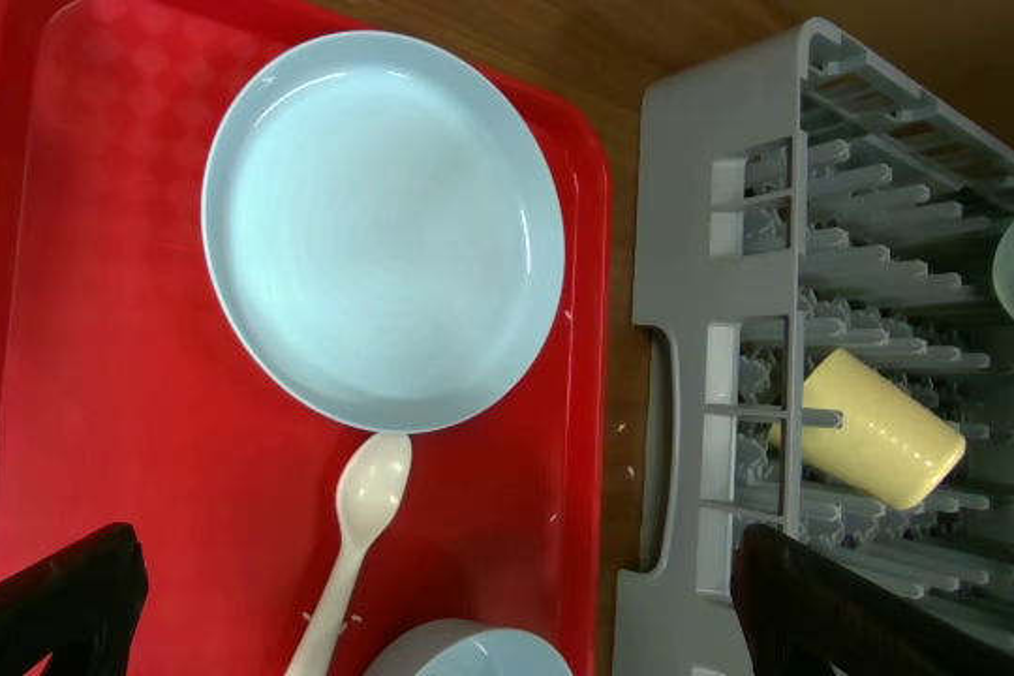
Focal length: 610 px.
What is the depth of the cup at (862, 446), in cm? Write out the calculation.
True size ≈ 6.3 cm
Opposite edges: (839, 480), (903, 391)
Size in pixels = sqrt((903 - 839)^2 + (480 - 391)^2) = 110 px
Depth = focal length * true size / size in pixels = 610 * 6.3 / 110 = 34.9 cm
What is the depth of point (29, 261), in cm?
22.3
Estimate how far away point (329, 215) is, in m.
0.281
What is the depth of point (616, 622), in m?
0.368
